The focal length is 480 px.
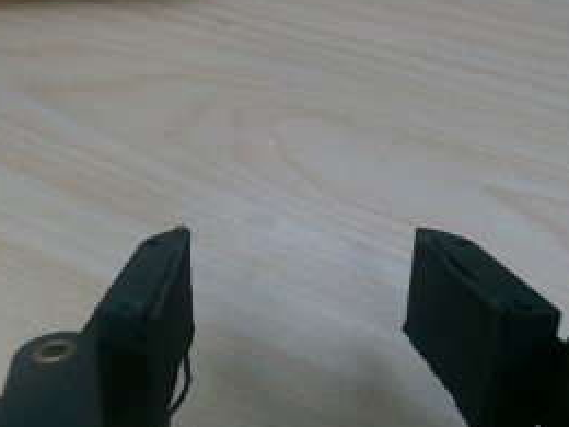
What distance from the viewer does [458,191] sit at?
147 millimetres

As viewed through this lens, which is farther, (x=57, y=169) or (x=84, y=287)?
(x=57, y=169)

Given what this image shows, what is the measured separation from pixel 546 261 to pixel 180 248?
10.4 cm

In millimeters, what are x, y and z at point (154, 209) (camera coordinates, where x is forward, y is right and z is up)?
(140, -39, 1)

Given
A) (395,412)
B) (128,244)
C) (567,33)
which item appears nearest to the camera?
(395,412)

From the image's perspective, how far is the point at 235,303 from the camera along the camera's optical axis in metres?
0.13

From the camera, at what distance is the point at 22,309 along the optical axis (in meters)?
0.12

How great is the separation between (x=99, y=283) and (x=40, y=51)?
0.335 ft

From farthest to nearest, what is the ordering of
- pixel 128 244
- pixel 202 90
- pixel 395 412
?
pixel 202 90, pixel 128 244, pixel 395 412

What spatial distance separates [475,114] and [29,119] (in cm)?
15.1

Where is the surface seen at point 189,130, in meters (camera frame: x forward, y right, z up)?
(0.157, -0.032, 0.027)

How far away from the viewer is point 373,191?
5.76 inches

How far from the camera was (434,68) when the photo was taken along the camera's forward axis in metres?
0.18

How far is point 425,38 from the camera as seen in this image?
0.18 meters

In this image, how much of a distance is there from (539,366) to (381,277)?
62 millimetres

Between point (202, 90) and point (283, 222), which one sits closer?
point (283, 222)

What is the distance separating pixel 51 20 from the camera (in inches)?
7.28

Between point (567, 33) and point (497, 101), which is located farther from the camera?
point (567, 33)

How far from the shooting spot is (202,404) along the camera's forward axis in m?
0.11

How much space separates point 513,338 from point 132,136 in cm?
12.7

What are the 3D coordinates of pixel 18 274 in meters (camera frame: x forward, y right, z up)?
(0.127, -0.074, -0.017)

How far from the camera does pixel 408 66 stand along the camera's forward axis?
176 millimetres

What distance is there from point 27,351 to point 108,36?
15.0cm
